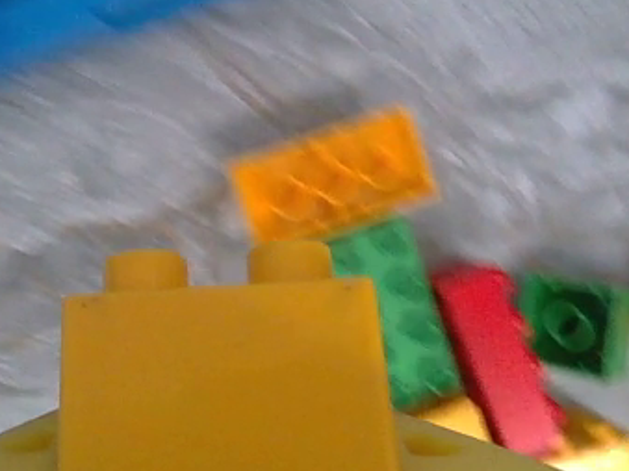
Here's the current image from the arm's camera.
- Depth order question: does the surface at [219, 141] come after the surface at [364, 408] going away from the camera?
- Yes.
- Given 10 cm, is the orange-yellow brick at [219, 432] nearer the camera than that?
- Yes.
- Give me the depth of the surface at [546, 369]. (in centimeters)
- 28.9 cm.
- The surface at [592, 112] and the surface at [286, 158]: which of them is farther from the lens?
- The surface at [592, 112].
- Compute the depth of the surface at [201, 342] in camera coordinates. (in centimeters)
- 7.1 cm.
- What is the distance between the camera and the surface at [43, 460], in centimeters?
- 7.5 cm.
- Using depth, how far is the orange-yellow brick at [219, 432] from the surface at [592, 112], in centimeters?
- 25.6 cm.
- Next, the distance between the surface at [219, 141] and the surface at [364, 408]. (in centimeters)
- 19.6 cm.
